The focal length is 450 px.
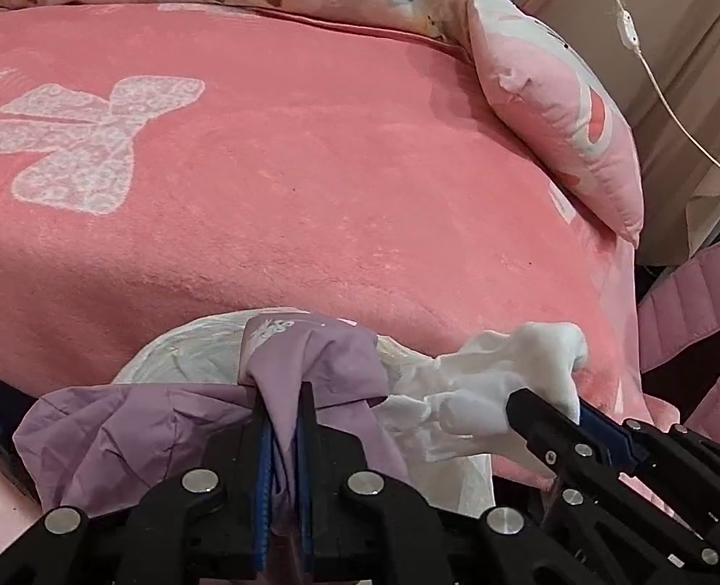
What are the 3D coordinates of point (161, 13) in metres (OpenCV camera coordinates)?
(-0.337, -0.503, 0.629)

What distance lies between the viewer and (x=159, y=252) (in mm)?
285

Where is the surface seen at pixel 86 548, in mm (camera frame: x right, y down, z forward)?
(-45, 45, 57)

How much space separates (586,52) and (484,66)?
1.267 feet

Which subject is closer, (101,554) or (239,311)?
(101,554)

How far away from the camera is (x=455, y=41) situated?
78.6 cm

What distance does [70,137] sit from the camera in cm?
33.4

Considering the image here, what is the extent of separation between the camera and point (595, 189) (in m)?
0.595

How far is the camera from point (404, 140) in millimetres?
479

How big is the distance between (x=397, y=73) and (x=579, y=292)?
427mm

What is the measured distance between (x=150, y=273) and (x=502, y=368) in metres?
0.230

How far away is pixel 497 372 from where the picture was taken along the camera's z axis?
0.179 meters

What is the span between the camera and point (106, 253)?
0.274m

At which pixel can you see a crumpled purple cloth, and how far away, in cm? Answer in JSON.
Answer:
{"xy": [148, 431], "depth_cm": 10.8}

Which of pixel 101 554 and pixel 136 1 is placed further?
pixel 136 1

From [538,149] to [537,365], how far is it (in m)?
0.503

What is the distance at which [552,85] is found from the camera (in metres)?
0.485

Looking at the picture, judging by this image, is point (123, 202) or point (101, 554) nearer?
point (101, 554)
